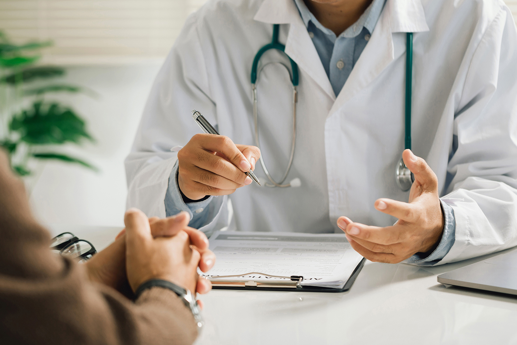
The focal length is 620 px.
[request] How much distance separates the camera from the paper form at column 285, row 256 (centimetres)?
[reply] Approx. 77 cm.
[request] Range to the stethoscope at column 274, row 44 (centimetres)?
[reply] Approx. 97 cm.
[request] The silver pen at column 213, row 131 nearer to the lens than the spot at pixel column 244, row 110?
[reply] Yep.
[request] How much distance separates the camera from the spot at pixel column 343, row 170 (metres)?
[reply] Approx. 0.94 m.
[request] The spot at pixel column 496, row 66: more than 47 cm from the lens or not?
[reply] Yep.
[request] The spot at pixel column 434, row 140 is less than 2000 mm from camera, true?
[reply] Yep.
